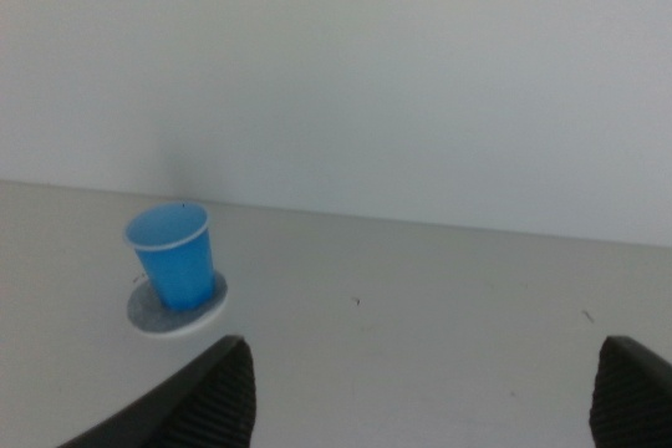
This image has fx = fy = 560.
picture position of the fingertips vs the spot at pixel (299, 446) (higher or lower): higher
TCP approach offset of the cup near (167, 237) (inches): 13.7
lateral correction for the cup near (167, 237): left
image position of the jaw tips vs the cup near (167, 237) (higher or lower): lower
